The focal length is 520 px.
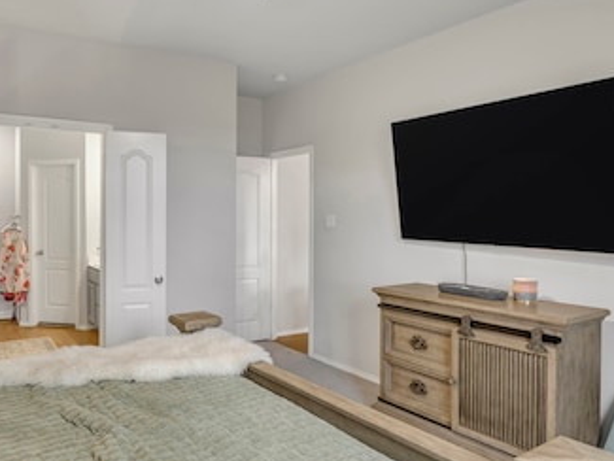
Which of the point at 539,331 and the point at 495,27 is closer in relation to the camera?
the point at 539,331

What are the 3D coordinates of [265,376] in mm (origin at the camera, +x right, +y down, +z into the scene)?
(-178, 596, 2102)

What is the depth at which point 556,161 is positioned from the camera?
117 inches

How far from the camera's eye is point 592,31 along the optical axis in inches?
117

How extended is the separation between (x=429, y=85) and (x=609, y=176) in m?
1.43

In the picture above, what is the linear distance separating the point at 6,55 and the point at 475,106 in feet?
10.3

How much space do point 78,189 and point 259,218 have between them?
2.10 m

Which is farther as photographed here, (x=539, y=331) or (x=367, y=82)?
(x=367, y=82)

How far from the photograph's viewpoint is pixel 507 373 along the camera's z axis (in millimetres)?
2789

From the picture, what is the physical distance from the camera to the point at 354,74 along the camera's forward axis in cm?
440

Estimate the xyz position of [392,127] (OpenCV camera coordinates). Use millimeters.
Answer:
(604, -757, 3855)

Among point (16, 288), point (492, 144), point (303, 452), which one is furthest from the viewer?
point (16, 288)

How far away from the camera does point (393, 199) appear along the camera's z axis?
4071mm

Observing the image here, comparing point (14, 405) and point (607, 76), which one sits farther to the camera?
point (607, 76)

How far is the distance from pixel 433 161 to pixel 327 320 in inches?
71.3

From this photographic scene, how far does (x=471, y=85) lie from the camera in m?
3.54

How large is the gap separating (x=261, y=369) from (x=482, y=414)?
143 cm

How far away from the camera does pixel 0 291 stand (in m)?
5.84

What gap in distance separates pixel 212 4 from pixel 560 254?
8.38 ft

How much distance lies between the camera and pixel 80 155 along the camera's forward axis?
220 inches

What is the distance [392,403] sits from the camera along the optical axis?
11.2ft

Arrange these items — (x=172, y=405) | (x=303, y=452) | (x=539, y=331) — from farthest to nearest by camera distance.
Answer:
(x=539, y=331), (x=172, y=405), (x=303, y=452)

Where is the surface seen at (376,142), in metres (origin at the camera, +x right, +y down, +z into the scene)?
(0.54, -0.71, 4.20)
